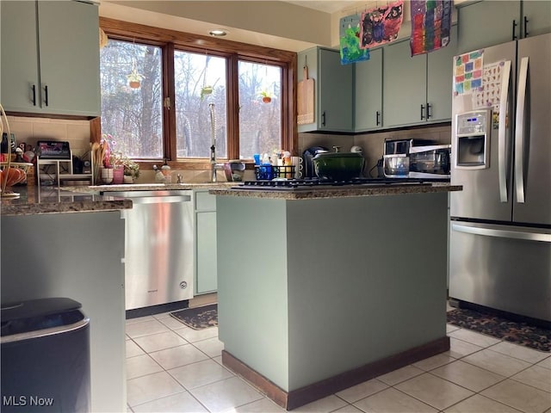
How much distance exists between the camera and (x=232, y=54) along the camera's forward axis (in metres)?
4.32

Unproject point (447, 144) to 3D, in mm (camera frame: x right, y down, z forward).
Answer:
(1483, -531, 3896)

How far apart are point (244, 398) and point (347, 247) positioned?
0.84 meters

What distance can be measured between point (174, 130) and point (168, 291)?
1452mm

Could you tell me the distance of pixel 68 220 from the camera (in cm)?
144

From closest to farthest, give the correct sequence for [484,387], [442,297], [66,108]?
[484,387]
[442,297]
[66,108]

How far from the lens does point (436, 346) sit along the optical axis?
254 cm

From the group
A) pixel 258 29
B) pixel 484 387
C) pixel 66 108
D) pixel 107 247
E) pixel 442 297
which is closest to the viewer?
pixel 107 247

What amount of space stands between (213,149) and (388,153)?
161 centimetres

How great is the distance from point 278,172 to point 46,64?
184 centimetres

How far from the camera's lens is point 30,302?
132 centimetres

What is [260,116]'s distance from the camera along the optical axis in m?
4.60

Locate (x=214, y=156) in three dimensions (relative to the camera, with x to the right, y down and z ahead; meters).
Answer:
(-0.55, -0.45, 4.07)

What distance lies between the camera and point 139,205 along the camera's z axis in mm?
3199

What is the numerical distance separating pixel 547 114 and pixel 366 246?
157 centimetres

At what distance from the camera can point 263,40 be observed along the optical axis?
13.8 feet

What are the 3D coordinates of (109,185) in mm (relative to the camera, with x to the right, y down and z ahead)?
(-1228, -156, 3346)

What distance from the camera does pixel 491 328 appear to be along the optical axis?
293cm

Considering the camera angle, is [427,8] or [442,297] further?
[427,8]

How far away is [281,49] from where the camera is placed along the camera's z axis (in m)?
4.55

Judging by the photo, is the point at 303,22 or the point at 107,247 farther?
the point at 303,22

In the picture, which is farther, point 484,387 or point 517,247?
point 517,247

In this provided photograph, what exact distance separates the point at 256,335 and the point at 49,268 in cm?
105
